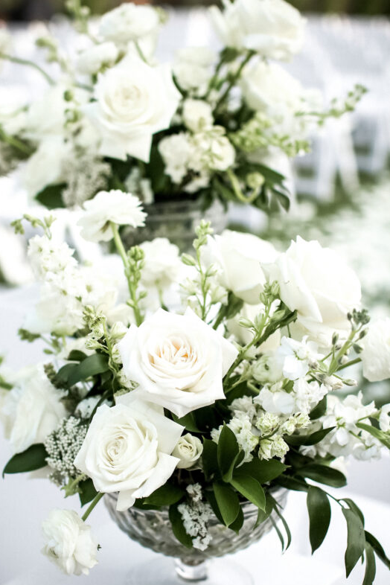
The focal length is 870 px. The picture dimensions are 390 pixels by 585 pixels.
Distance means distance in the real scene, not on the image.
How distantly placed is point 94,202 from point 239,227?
421cm

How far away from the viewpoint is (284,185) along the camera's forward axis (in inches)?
52.7

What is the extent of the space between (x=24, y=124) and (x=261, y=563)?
2.34 feet

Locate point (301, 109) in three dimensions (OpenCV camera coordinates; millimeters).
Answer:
(155, -267, 1276)

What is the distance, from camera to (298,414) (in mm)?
767

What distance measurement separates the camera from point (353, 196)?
6.00m

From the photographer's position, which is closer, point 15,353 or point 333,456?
point 333,456

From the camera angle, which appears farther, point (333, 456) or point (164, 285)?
point (164, 285)

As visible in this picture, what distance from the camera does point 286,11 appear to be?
3.86 feet

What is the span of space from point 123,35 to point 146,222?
0.89 feet

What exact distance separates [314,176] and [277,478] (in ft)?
19.4

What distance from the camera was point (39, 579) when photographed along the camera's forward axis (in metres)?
1.10

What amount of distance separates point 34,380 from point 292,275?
307 millimetres

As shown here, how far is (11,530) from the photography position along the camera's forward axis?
1.56 metres

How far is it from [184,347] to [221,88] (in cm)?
70

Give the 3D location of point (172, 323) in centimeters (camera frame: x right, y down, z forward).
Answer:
(-2, 3, 75)

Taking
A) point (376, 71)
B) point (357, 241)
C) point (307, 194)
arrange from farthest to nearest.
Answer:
point (376, 71), point (307, 194), point (357, 241)

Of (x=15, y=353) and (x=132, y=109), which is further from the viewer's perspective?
(x=15, y=353)

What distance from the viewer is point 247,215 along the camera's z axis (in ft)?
16.4

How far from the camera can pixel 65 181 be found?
4.24 feet

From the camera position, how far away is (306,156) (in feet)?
21.0

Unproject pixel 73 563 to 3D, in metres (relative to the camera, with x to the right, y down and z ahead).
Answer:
(-0.11, 0.25, 0.79)

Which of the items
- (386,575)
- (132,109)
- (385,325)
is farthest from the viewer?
(386,575)
